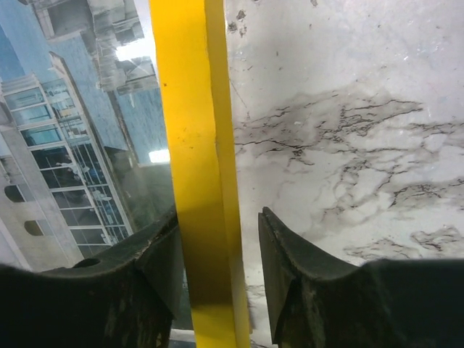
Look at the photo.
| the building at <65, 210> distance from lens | 23.4 cm |
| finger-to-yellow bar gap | 8.8 cm |
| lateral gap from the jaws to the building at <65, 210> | 13.4 cm left |
